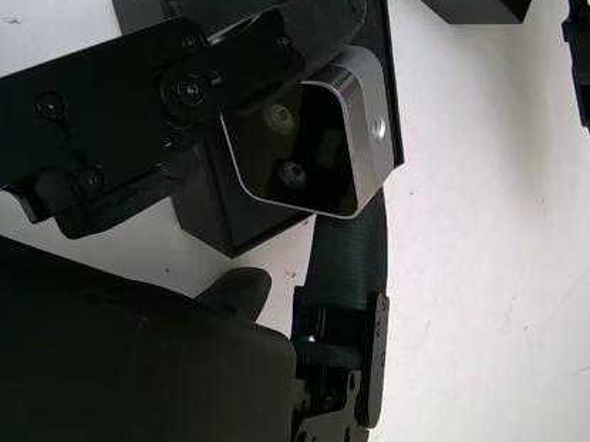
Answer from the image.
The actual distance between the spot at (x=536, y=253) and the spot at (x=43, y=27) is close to 36.3 cm.
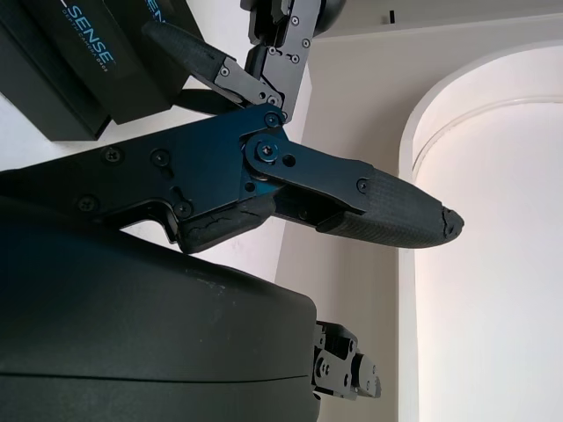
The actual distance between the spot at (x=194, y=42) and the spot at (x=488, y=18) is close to 100.2 cm.
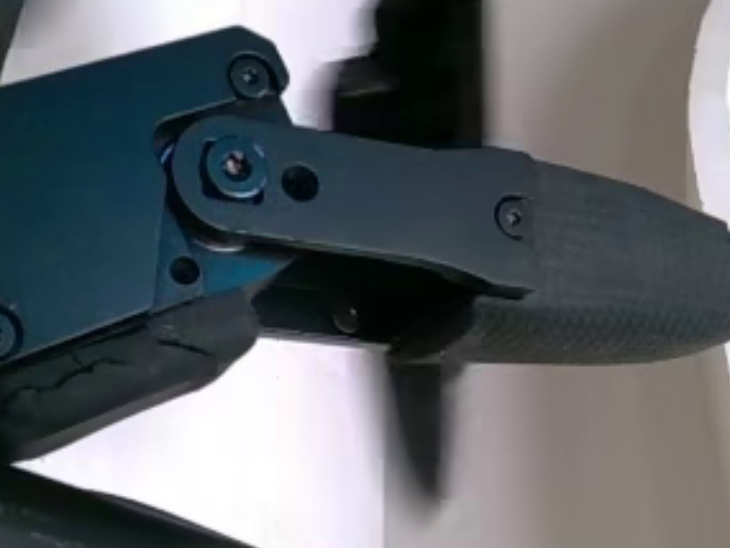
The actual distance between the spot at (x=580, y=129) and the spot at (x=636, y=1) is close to 12.7 cm.
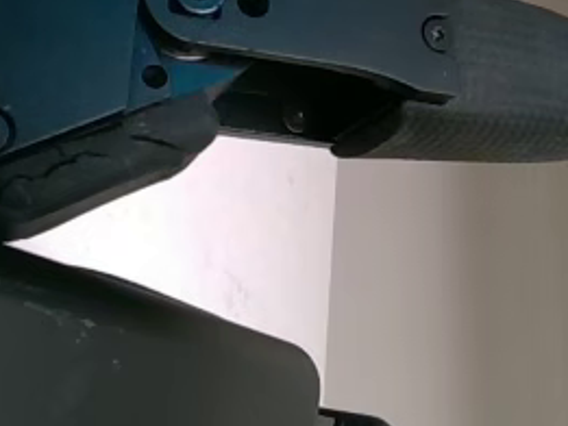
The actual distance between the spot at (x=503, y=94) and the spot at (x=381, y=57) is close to 1.6 cm.
